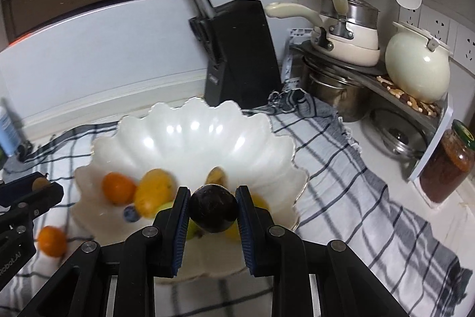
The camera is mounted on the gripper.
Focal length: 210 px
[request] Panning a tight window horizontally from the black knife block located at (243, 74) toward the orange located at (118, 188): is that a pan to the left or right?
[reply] Left
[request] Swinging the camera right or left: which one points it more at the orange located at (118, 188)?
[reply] Left
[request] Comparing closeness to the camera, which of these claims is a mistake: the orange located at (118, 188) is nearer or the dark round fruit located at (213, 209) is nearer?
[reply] The orange is nearer
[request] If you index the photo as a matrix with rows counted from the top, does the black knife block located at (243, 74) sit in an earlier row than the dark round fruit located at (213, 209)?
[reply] Yes
